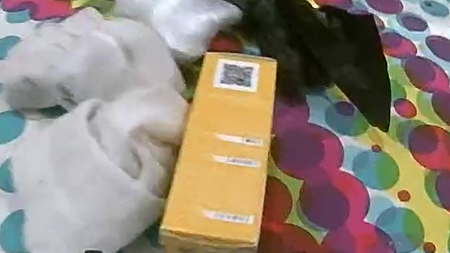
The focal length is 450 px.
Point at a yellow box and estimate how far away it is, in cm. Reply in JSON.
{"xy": [211, 218], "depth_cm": 13.9}
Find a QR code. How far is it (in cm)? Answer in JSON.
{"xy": [236, 75], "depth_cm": 17.9}
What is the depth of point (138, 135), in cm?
15.7
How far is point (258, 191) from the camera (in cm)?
14.5
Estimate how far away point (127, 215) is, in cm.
15.9
